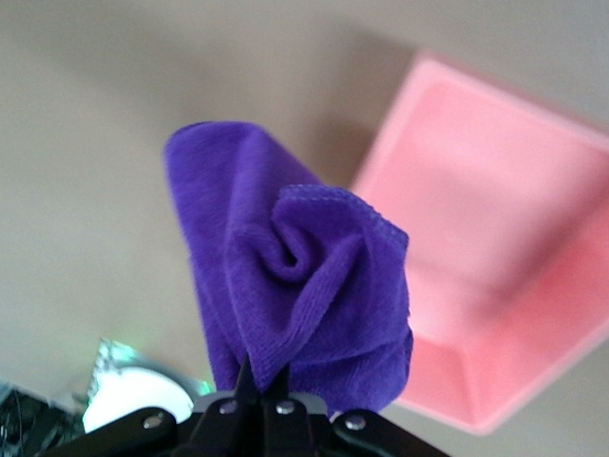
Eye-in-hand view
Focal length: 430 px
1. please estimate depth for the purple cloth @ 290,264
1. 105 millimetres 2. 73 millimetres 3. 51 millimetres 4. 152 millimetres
4.
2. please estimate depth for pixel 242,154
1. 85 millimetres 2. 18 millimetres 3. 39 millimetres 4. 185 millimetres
4.
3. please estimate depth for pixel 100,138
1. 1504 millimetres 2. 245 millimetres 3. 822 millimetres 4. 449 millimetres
4.
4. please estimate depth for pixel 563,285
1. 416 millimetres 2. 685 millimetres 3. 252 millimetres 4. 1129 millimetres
1.
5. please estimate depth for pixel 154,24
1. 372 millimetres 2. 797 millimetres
1.
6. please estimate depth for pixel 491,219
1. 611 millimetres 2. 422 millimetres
2.
